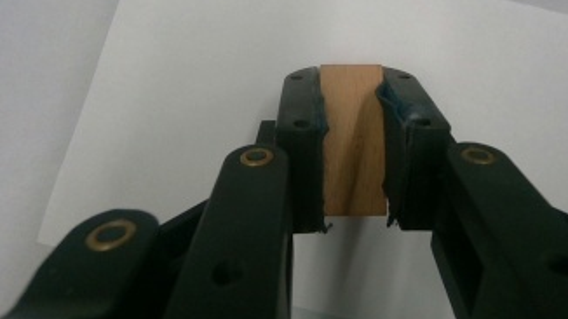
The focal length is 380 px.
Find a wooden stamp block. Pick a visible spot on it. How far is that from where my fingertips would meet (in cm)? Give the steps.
Where the fingertips would meet: pixel (344, 109), depth ≈ 10.8 cm
Wooden stamp block: pixel (352, 138), depth ≈ 9.8 cm
Ahead = object depth - fingertip depth = 9.8 - 10.8 = -1.0 cm
Right of the fingertips ≈ 0.2 cm
Down from the fingertips ≈ 0.8 cm
Total distance = sqrt(ahead^2 + right^2 + down^2) = sqrt((-1.0)^2 + 0.2^2 + 0.8^2) = 1.3 cm
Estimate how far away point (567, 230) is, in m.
0.058
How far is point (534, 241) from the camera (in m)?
0.056
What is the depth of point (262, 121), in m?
0.106
